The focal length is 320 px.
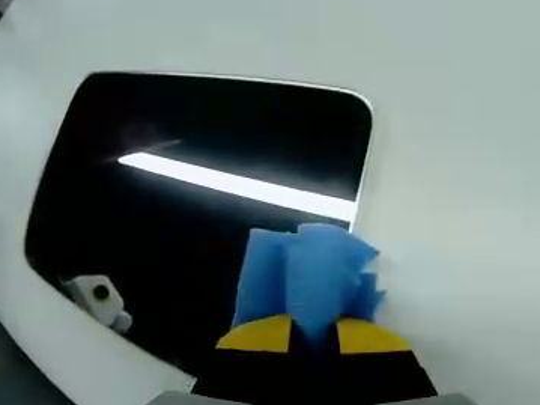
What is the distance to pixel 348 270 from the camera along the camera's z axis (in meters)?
0.111

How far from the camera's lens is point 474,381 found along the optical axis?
0.355ft

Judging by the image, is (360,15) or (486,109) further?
(360,15)

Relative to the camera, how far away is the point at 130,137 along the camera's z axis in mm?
183

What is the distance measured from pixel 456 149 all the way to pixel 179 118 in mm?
151

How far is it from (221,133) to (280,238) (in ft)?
0.228

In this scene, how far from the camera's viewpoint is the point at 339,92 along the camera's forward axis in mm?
150

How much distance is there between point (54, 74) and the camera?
24.2 cm

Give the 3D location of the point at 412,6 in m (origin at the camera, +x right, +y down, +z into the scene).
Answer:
(0.087, -0.121, 0.155)

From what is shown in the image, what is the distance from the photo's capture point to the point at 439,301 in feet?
0.401

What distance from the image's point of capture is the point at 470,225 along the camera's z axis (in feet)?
0.410

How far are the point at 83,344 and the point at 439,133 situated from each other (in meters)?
0.246

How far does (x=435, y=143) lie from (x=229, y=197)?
0.343 ft

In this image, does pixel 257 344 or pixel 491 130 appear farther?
pixel 491 130

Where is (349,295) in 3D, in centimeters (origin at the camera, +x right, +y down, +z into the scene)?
(2.8, 3.4, 11.0)

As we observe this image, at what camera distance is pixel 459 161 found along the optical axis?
0.132 meters

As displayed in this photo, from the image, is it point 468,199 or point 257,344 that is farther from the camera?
point 468,199
